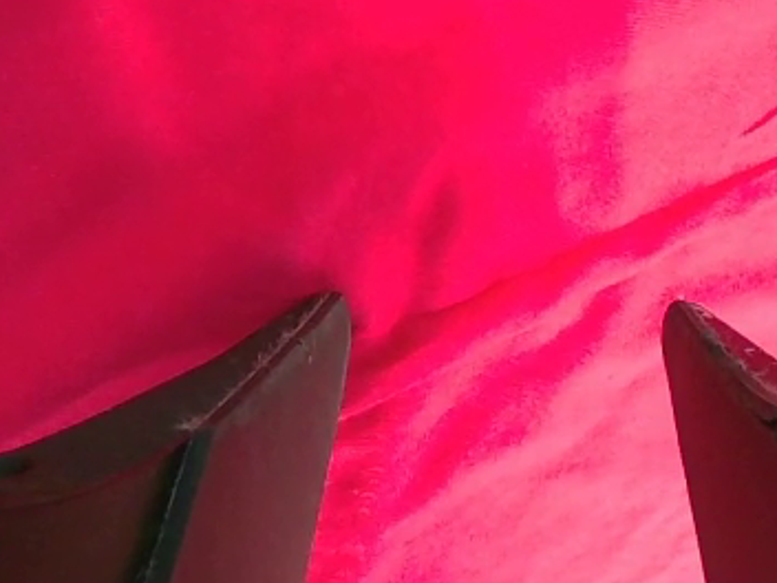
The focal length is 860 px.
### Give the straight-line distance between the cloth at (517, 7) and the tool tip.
About 5.3cm

